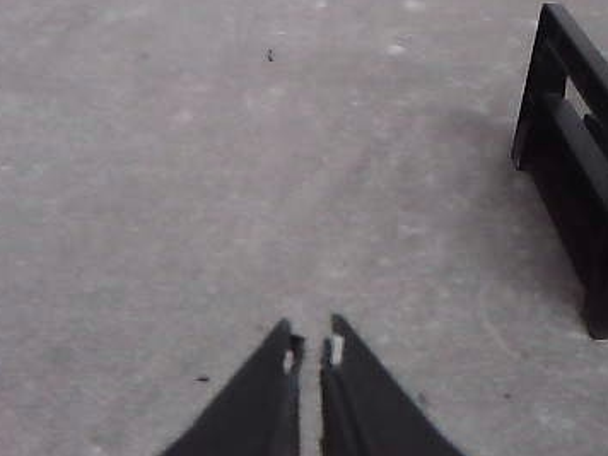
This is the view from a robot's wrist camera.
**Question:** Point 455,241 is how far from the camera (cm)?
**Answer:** 32.3

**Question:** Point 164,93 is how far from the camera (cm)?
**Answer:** 42.1

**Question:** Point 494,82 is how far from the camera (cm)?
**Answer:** 43.3

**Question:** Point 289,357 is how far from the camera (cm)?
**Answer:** 11.2

